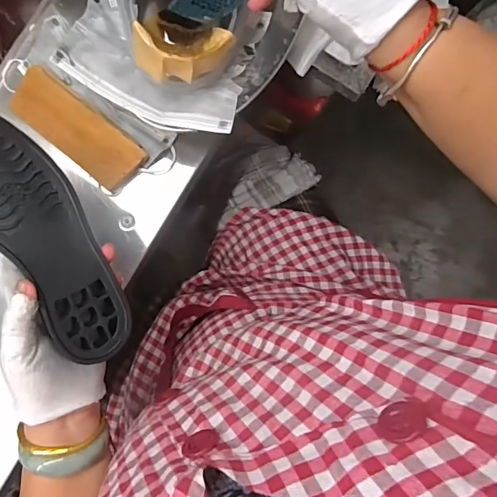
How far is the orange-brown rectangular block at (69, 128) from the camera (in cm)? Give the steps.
Edges: (19, 82), (134, 176)
Actual span: about 15.2 cm
Span in the image = sqrt((134 - 19)^2 + (176 - 82)^2) = 149 px
Focal length: about 410 px
Distance = focal length * actual span / span in the image = 410 * 15.2 / 149 = 41.8 cm
